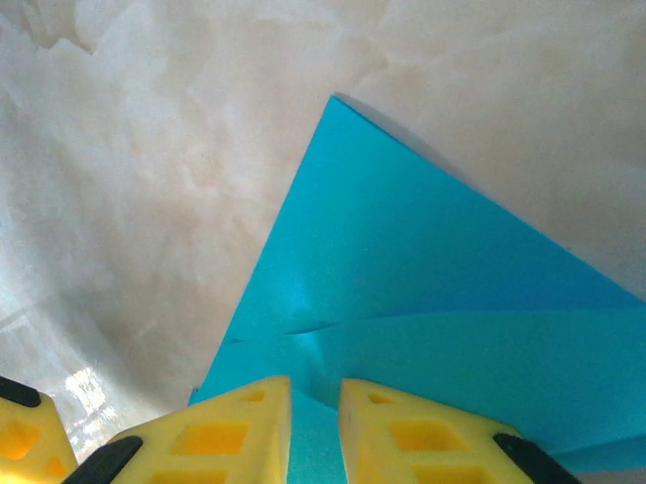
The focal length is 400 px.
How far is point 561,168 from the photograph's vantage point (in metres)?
0.057

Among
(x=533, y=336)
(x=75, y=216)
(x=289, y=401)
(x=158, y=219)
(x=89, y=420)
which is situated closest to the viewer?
(x=533, y=336)

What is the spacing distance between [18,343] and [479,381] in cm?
26.7

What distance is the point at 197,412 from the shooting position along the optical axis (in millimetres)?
72

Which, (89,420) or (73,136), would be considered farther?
(89,420)

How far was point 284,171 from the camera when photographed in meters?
0.086

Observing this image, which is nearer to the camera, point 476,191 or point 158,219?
point 476,191

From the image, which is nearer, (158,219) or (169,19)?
(169,19)

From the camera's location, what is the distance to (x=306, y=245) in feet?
0.281

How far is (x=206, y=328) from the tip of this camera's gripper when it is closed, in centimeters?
4.4

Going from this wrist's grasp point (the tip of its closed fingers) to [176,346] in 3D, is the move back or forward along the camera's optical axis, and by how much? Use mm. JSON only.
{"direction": "forward", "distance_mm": 37}

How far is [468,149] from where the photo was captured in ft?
0.208

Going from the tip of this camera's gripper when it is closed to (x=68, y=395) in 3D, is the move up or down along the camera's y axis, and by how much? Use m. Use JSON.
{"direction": "down", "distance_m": 0.043}

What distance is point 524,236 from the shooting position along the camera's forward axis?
0.199 ft

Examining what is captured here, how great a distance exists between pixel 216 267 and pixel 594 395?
0.087 meters

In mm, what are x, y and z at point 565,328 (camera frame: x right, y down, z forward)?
(37, 13, 60)

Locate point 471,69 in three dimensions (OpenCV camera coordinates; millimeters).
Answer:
(23, -27, 60)

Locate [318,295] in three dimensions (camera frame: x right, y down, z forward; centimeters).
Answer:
(-0.1, 1.1, 8.7)

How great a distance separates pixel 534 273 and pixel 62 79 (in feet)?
0.487

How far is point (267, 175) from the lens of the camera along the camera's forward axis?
0.089 m

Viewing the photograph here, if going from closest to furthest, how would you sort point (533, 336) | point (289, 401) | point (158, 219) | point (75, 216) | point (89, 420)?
point (533, 336), point (289, 401), point (158, 219), point (75, 216), point (89, 420)

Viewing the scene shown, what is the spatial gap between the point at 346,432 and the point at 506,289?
0.045 m

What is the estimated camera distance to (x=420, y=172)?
0.221ft

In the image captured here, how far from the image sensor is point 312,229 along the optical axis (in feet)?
0.274

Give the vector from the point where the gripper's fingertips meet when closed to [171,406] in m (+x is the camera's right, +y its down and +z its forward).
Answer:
(-0.056, 0.023, 0.050)

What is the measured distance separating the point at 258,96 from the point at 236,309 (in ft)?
0.180
